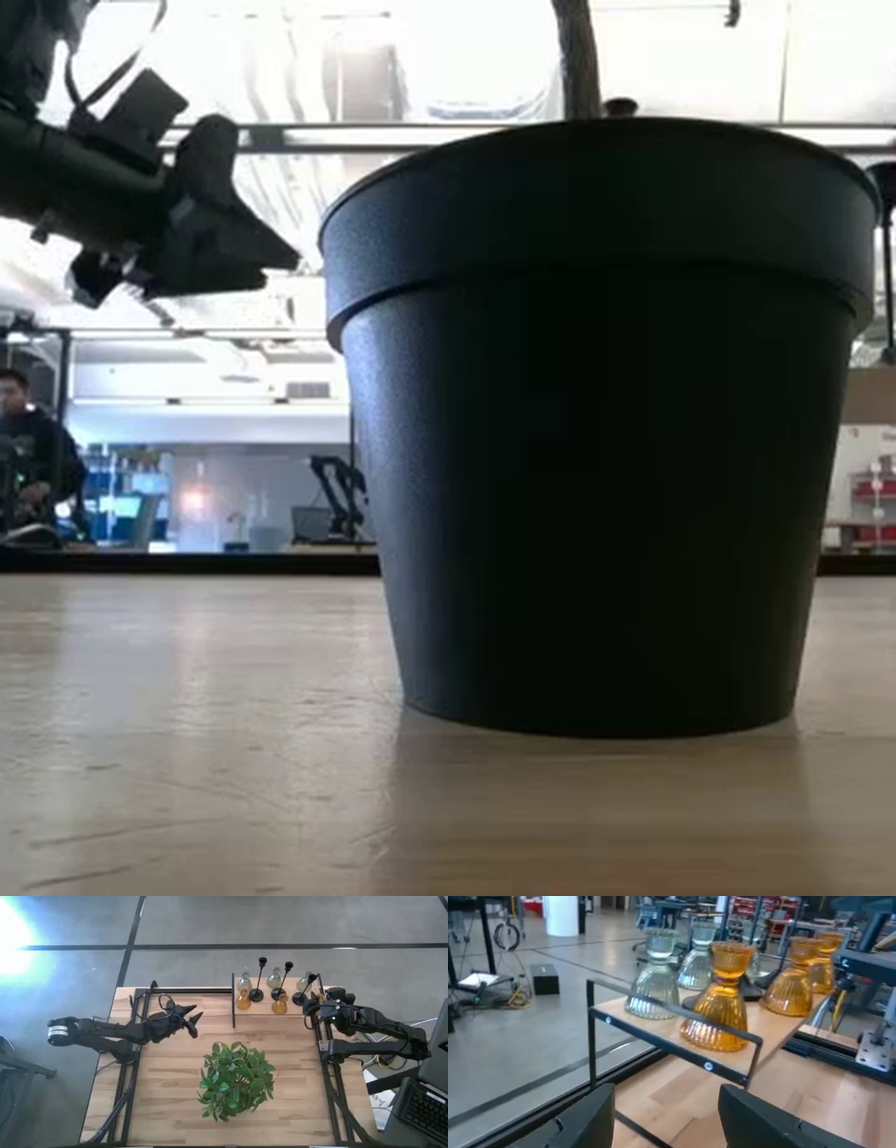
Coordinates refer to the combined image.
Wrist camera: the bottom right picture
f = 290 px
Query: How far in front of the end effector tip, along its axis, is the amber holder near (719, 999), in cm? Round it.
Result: 18cm
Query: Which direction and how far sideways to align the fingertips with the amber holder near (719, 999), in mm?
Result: Right 64mm
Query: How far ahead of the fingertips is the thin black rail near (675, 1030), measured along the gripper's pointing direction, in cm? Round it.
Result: 20cm
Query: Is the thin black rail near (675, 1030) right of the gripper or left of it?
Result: Right
